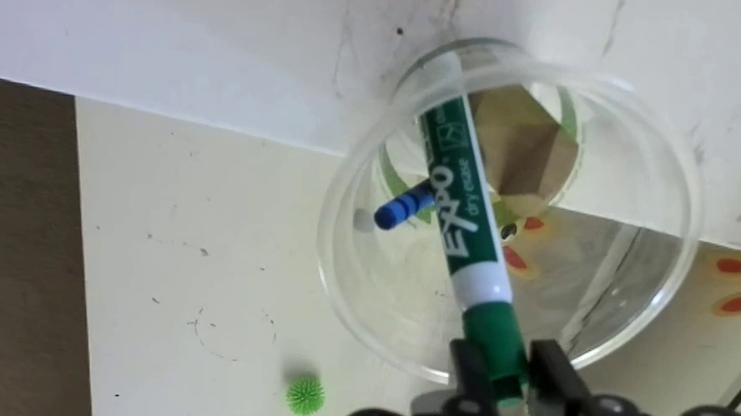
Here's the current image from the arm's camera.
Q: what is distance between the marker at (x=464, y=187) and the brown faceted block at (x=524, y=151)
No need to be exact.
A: 0.03 m
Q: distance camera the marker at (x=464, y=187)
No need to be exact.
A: 0.19 m
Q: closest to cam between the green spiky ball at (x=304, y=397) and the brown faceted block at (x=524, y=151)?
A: The brown faceted block
